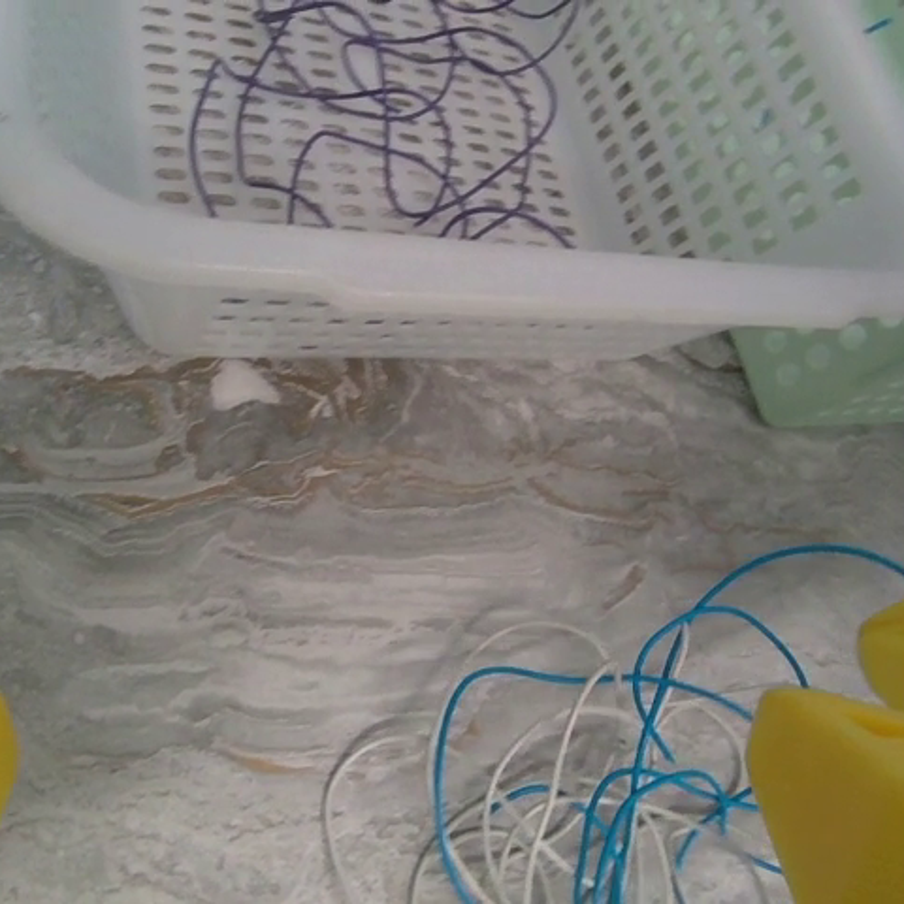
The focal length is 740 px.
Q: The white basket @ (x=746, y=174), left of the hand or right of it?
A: Right, no doubt.
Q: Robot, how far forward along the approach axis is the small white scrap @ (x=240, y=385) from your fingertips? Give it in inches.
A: About 6.0 in.
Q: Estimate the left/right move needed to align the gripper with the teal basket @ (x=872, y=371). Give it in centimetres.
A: Approximately 17.6 cm to the right.
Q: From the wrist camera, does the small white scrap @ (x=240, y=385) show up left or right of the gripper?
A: I'm going with left.
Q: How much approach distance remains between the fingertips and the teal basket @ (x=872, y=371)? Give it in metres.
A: Close to 0.181 m.
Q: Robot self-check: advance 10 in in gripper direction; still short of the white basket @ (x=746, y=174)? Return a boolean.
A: False
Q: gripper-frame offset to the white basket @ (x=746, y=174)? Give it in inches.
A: You'd move 5.1 in to the right, 1.9 in up and 8.3 in forward.
